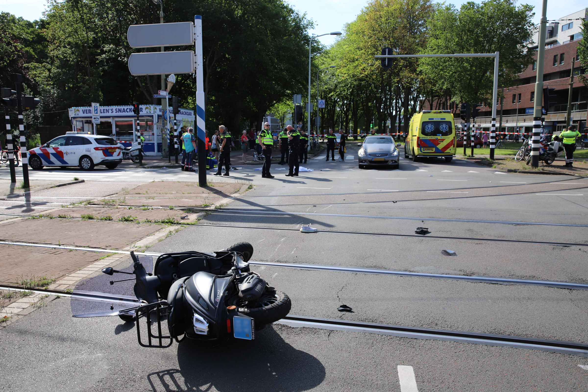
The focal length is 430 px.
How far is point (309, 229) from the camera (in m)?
7.23
